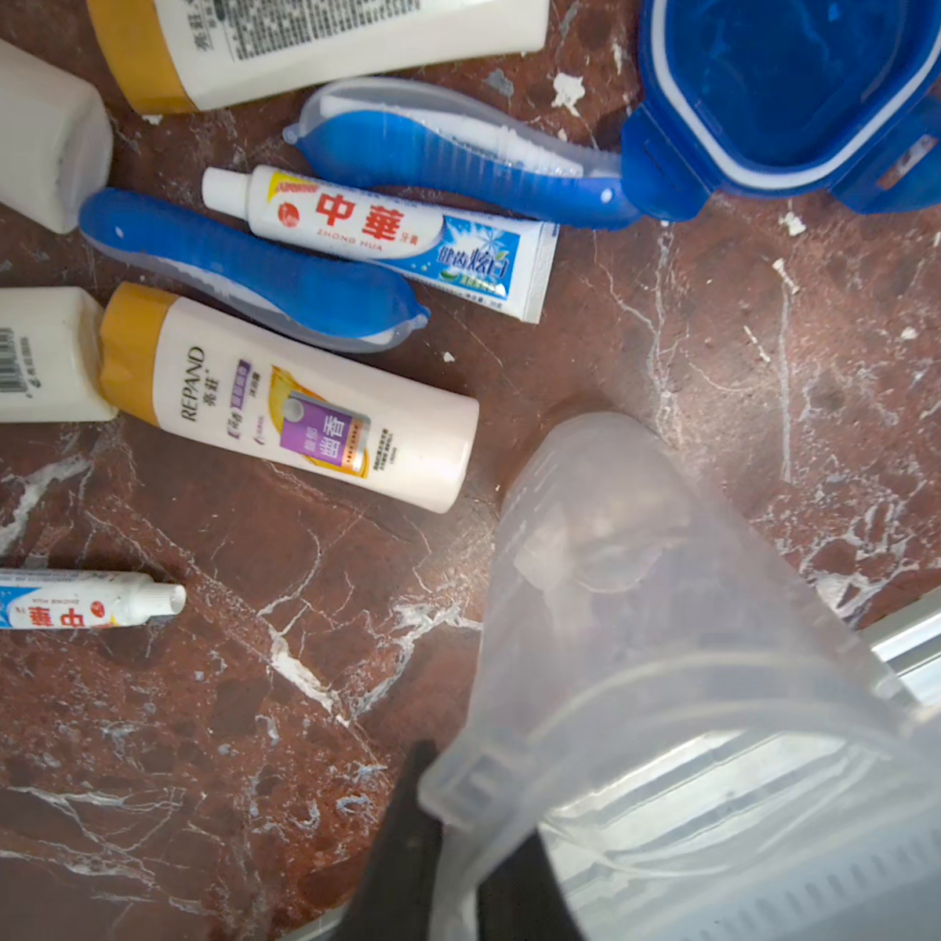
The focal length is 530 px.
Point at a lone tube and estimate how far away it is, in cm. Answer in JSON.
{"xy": [52, 606], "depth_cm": 20.3}
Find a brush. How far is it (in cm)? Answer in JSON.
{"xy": [245, 273], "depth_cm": 16.4}
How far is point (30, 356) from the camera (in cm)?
16.4
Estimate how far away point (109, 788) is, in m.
0.250
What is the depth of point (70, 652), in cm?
22.7
